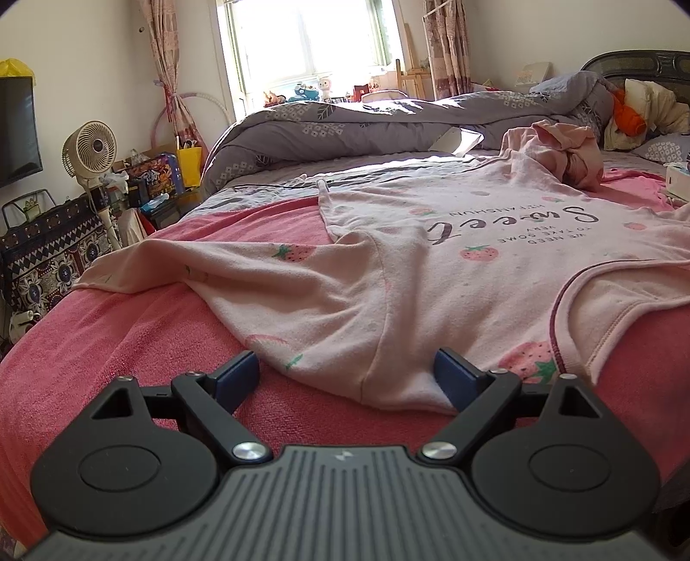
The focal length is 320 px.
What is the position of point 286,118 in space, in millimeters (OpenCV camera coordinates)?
(-212, -557, 1011)

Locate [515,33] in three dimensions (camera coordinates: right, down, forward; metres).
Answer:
(1.235, -1.803, 1.604)

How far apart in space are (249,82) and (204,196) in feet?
7.71

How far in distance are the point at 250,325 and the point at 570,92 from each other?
1449 mm

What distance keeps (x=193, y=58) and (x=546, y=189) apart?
2.67 m

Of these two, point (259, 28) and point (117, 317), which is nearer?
point (117, 317)

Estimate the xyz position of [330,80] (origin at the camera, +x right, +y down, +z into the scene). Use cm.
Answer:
(-16.8, -193.3, 271.3)

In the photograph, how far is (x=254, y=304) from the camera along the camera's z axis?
0.20 metres

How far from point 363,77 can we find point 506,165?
2554 millimetres

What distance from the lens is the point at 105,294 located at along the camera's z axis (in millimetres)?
253

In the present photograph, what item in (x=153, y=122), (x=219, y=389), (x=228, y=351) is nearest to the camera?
(x=219, y=389)

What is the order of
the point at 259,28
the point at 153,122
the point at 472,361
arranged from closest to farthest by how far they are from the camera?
the point at 472,361
the point at 153,122
the point at 259,28

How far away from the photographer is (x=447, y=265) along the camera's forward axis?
225 mm

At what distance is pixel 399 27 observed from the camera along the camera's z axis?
6.549 feet

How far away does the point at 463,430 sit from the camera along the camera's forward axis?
0.07m

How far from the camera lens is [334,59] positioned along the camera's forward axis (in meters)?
2.66

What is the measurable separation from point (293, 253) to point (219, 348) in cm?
9.9

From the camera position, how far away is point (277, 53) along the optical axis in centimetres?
258.8

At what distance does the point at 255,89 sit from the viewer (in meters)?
2.69

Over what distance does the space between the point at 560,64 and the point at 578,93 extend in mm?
847

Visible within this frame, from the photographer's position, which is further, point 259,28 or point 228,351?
point 259,28

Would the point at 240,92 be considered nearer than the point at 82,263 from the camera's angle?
No

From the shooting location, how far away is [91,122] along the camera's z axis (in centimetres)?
92.5
